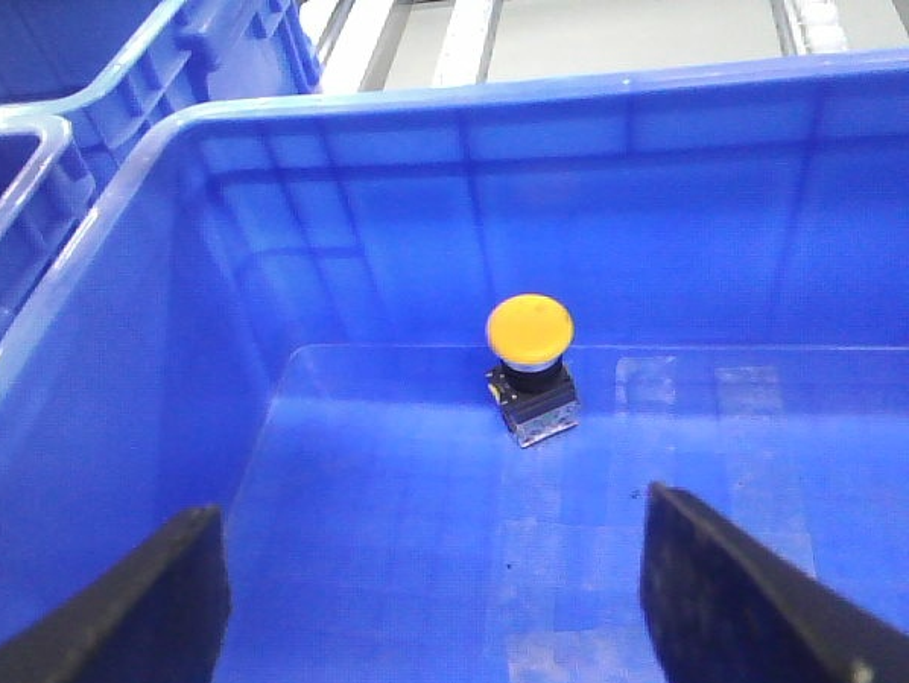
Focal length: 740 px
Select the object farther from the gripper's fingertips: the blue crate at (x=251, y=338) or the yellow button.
The blue crate.
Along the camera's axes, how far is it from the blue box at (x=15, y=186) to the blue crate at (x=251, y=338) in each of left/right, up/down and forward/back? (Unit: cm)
Right 8.0 centimeters; down 6.3 centimeters; forward 7.5 centimeters.
